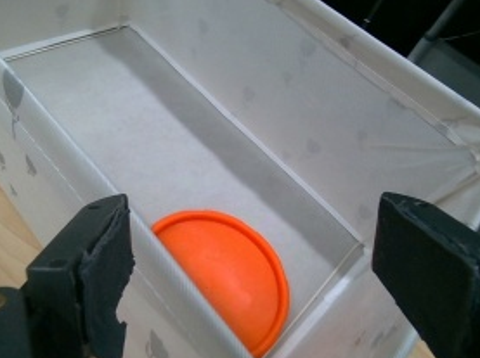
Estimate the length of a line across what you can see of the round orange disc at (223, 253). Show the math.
Actual size ≈ 13.7 cm
Edge pixels: (190, 212), (284, 328)
Size in the image = √((284 − 190)² + (328 − 212)²) = 149 px
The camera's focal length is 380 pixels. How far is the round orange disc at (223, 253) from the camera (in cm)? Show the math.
Distance from the camera = focal length × actual size / size in the image = 380 × 13.7 / 149 = 34.9 cm
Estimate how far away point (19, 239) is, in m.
0.336
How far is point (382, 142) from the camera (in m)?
0.361
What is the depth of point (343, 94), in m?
0.368
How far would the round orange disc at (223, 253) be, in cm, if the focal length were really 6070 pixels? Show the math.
Distance from the camera = focal length × actual size / size in the image = 6070 × 13.7 / 149 = 558.1 cm
